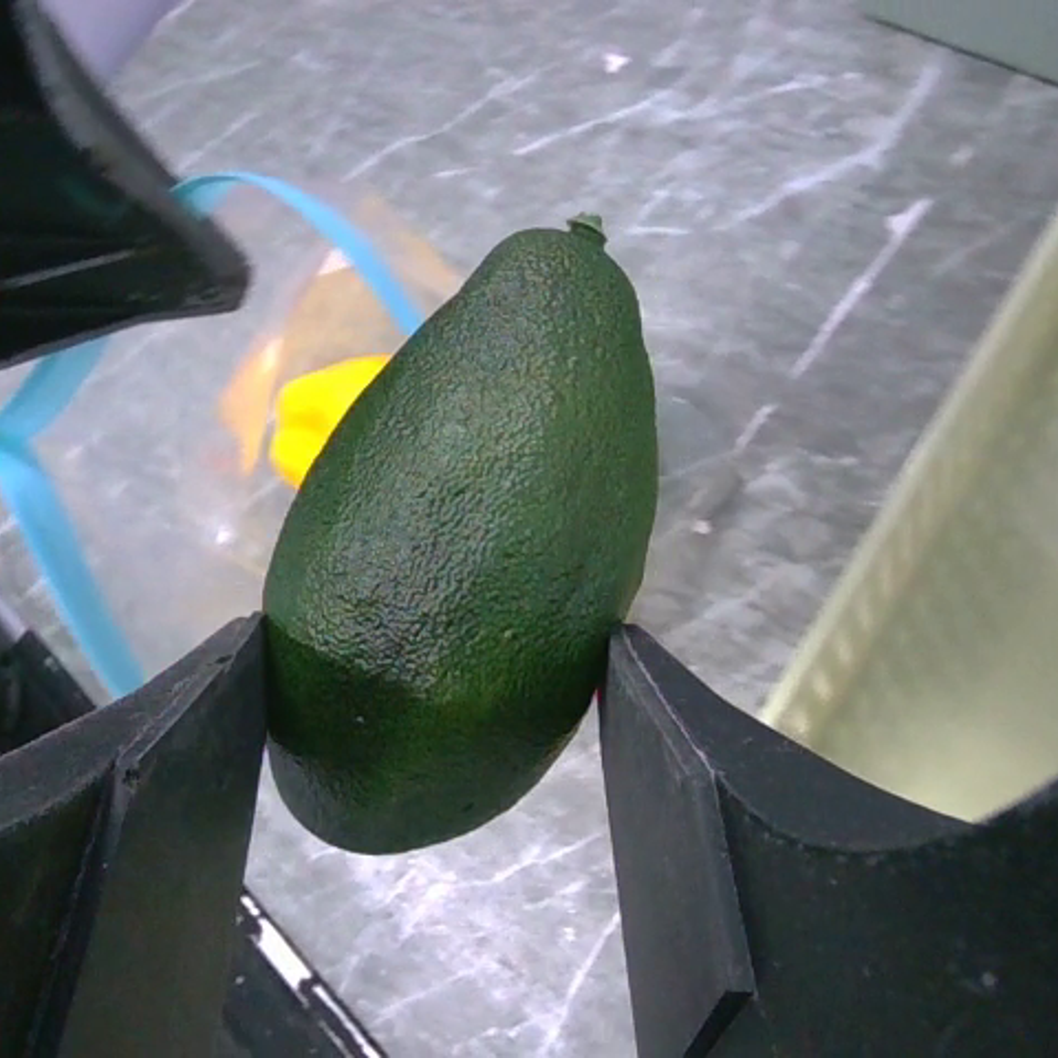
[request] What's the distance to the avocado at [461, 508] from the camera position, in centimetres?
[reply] 13.0cm.
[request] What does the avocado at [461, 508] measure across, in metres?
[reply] 0.052m.
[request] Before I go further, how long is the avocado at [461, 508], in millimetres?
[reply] 104mm.
